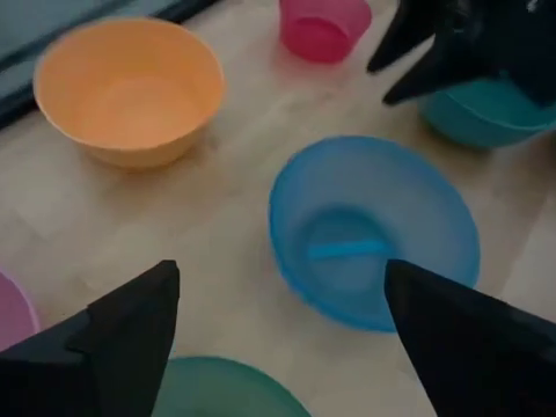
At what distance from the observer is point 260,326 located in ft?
1.028

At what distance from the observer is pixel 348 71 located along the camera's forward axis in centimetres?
48.6

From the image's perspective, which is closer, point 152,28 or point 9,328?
point 9,328

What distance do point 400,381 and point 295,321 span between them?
0.097 meters

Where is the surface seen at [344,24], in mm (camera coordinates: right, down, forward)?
(85, -238, 492)

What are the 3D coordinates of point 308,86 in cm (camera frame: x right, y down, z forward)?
(3.7, -14.9, 46.1)

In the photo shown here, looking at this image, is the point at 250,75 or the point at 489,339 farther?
the point at 250,75

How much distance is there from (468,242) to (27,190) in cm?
39.5

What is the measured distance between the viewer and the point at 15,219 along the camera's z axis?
0.318 metres

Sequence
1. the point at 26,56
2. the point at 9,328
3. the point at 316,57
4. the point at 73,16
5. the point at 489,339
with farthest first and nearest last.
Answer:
1. the point at 73,16
2. the point at 26,56
3. the point at 316,57
4. the point at 9,328
5. the point at 489,339

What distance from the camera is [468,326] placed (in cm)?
7.5

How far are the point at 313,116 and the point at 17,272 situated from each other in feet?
1.097

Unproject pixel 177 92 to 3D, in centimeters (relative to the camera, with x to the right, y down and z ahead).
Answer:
(-11.2, -12.9, 41.0)

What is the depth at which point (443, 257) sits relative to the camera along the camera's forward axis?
33.1 centimetres

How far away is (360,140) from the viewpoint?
0.344 m

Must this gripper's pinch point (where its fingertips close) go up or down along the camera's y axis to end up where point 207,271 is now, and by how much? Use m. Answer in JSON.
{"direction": "down", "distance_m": 0.036}

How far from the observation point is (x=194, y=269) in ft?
1.069

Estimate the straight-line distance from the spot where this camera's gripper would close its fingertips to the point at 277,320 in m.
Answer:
0.221

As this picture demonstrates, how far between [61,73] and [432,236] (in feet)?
1.239

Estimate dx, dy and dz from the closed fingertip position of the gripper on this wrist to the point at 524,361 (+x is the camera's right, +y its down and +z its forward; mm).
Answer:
(37, 5, -47)

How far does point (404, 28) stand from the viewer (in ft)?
1.021

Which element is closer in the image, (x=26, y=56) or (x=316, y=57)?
(x=316, y=57)

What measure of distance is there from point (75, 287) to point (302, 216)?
209 mm

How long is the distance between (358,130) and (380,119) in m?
0.036

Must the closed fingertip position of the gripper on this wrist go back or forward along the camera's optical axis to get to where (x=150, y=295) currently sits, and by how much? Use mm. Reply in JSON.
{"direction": "back", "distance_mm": 31}

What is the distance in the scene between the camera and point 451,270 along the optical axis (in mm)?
318

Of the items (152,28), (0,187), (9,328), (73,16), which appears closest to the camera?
(9,328)
